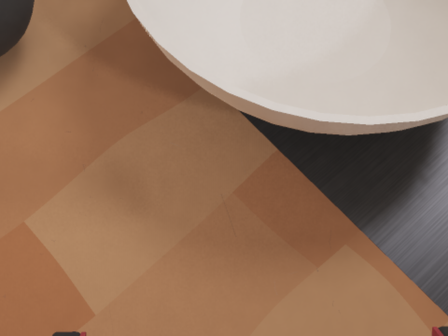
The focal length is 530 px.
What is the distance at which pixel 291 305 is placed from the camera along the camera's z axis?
0.207m

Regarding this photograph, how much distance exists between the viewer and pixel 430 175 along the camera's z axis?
23.1cm

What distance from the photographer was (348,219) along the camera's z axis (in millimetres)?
222

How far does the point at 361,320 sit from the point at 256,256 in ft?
0.154

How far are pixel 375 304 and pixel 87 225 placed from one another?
0.120 m

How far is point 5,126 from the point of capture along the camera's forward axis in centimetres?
23.7

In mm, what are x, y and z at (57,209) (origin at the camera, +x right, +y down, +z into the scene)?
(-70, 17, 221)

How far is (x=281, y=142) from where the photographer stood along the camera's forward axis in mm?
236

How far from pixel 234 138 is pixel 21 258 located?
0.102 m

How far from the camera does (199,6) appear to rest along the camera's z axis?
0.826ft

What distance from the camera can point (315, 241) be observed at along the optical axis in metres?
0.218

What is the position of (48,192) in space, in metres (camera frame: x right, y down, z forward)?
(-0.075, 0.010, 0.224)

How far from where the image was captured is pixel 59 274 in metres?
0.210

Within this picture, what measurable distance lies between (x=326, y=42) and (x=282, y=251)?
0.105 meters

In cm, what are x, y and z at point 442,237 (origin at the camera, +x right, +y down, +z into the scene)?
(9.0, 2.9, 22.0)

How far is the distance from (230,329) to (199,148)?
7.8cm

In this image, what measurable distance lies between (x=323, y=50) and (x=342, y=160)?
0.056 meters

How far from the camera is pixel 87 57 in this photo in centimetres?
25.4
